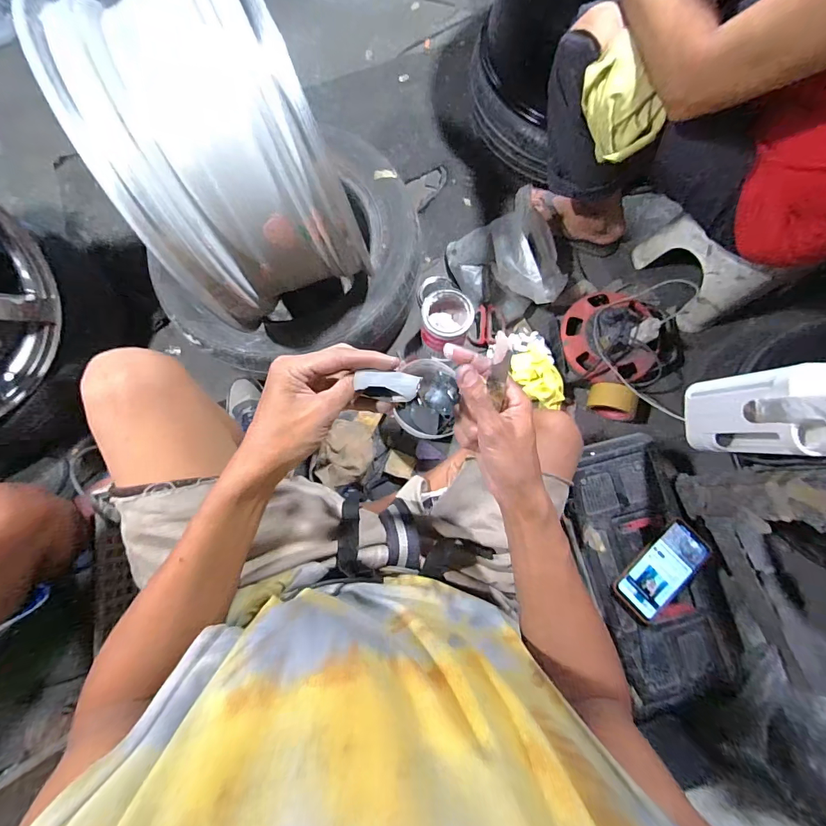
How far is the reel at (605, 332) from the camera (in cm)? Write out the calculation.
Edge pixels: (558, 325), (664, 325)
Real span across the line of sight ≈ 21.1 cm
Apparent span = 664 − 558 = 106 px
Focal length ≈ 390 px
Depth = focal length × real span / apparent span = 390 × 21.1 / 106 = 77.6 cm
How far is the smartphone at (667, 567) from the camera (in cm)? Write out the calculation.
Edge pixels: (697, 534), (627, 610)
Real span across the line of sight ≈ 16.1 cm
Apparent span = √((697 − 627)² + (610 − 534)²) = 103 px
Depth = focal length × real span / apparent span = 390 × 16.1 / 103 = 61.0 cm
